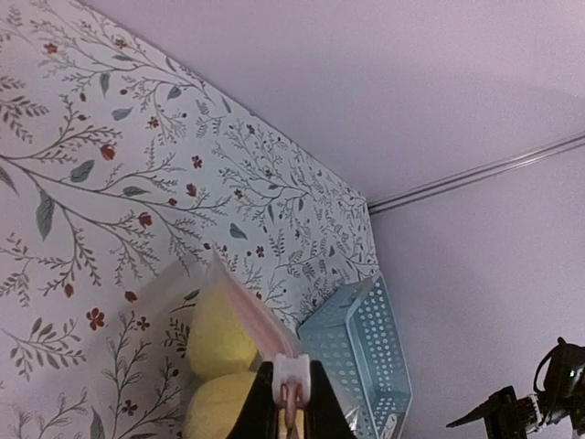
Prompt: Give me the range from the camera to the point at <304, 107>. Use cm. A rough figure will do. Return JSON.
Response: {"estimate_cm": 50}

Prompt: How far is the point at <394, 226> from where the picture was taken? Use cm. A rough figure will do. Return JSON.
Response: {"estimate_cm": 88}

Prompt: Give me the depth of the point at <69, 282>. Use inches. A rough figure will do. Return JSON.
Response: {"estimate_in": 8}

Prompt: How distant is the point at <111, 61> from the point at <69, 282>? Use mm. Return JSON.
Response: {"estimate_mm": 233}

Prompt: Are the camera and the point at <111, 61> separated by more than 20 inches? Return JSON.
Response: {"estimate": false}

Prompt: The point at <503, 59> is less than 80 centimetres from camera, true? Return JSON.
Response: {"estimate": true}

